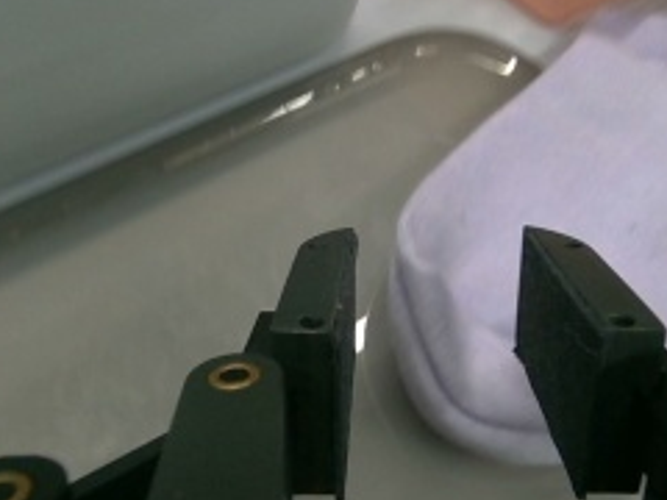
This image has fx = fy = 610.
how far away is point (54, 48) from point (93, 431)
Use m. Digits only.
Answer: 0.081
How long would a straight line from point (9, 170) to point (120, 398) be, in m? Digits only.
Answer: 0.064
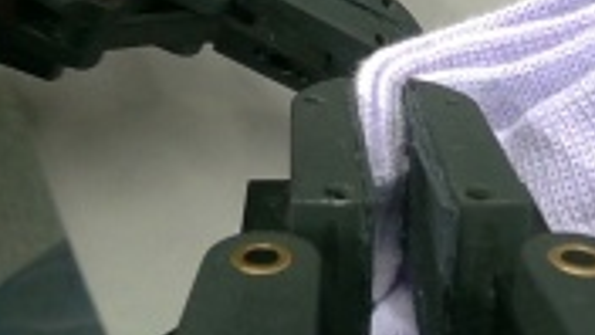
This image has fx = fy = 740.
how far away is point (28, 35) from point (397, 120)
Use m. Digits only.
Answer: 0.072
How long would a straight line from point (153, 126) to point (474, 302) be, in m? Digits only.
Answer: 0.146
